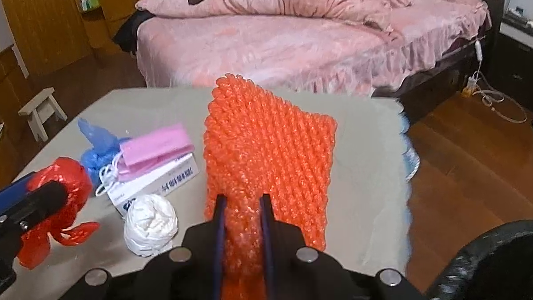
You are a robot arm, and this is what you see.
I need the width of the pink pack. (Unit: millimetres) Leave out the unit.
37
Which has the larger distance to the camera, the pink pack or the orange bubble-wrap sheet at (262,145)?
pink pack
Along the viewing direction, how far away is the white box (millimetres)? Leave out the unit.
287
